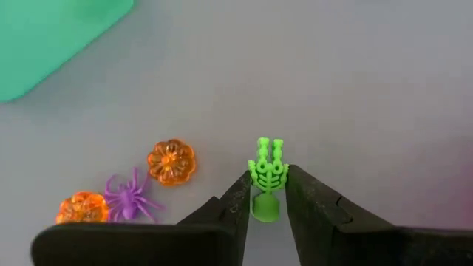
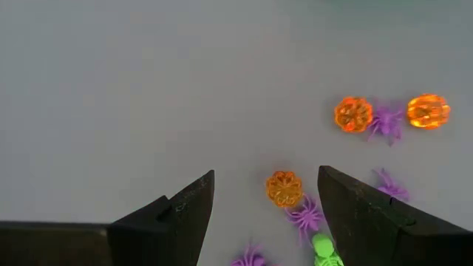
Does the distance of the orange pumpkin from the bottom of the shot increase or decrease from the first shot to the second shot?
Increase.

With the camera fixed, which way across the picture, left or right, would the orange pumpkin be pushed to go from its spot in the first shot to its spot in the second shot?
Right.

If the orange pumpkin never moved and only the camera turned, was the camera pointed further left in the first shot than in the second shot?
No.

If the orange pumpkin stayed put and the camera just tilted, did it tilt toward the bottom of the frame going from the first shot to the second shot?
Yes.

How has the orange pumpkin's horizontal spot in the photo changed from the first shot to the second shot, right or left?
Right.

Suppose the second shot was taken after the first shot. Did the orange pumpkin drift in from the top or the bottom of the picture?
The bottom.

